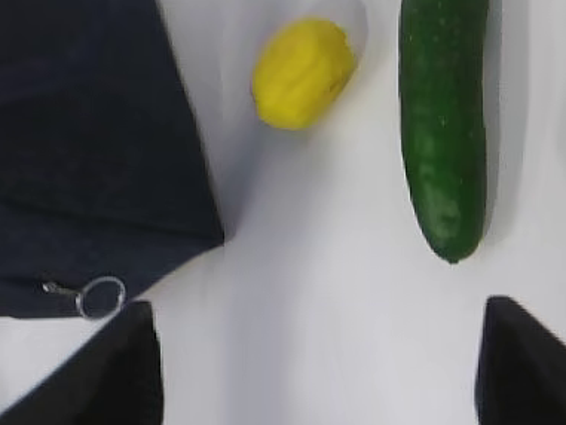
Question: How much distance separates the camera from the lemon seen at (x=305, y=72)?
Answer: 390 mm.

Question: How much distance separates the camera from the spot at (x=52, y=12)?
Answer: 398 mm.

Question: How much distance separates the camera from the spot at (x=100, y=388)?
Answer: 90 mm.

Question: How much distance separates the camera from the spot at (x=403, y=409)?
Answer: 383 mm.

Question: How much distance separates the camera from the spot at (x=348, y=164)?
Answer: 415 mm.

